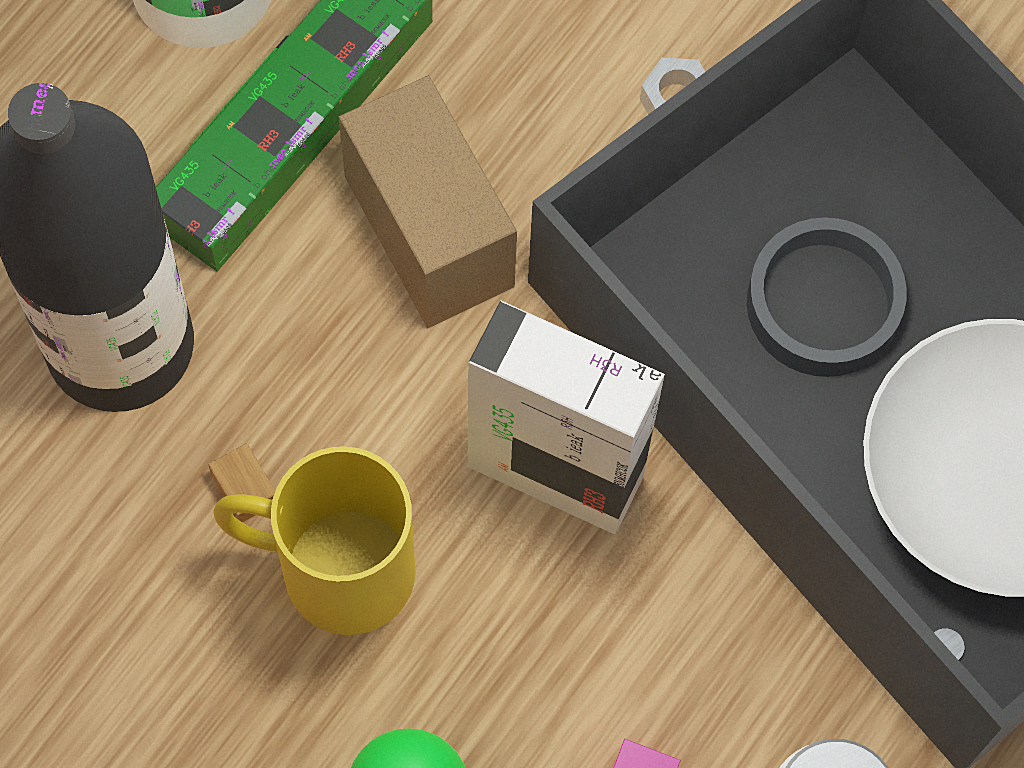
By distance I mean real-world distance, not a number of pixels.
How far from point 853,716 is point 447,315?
1.083 ft

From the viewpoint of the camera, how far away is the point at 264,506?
1428 mm

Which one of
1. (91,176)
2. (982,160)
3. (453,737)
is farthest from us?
(982,160)

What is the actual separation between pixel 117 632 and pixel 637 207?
394mm

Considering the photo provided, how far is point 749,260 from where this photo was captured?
5.196ft

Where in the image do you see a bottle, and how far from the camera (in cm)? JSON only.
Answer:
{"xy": [90, 251], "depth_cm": 133.0}

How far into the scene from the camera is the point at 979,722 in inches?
54.97

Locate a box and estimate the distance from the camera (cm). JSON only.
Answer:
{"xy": [428, 201], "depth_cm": 150.3}

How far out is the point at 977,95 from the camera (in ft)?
5.037

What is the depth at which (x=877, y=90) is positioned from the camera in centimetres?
162.3

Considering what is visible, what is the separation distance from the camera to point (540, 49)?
163.2 centimetres

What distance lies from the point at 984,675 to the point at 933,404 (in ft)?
0.523

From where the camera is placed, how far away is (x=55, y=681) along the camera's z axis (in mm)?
1494

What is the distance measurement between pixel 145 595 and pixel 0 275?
21.7 centimetres

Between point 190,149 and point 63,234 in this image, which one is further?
point 190,149

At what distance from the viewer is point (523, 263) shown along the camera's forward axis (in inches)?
62.36

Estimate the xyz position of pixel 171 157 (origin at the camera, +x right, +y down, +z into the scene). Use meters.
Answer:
(-0.205, -0.136, 1.603)

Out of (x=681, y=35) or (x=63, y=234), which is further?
(x=681, y=35)

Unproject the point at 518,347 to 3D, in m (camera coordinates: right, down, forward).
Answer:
(0.003, -0.019, 1.377)
